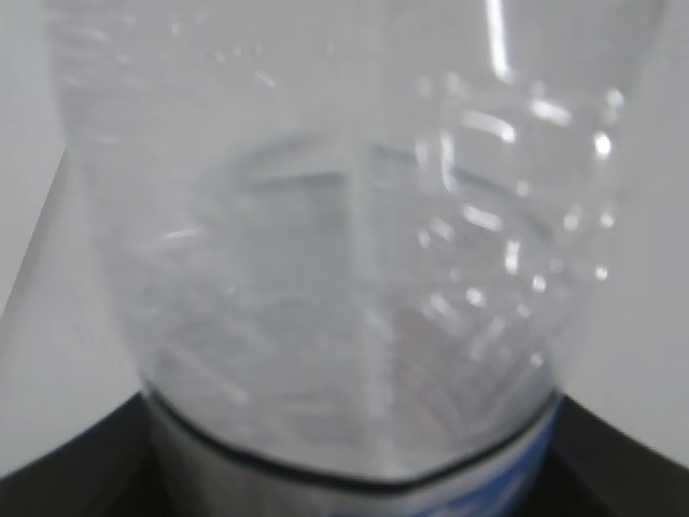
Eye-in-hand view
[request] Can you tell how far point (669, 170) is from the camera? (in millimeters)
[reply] 219 mm
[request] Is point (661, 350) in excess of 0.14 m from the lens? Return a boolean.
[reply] True
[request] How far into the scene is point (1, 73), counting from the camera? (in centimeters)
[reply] 23.1 cm
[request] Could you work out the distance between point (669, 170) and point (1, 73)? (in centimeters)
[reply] 28.6 cm
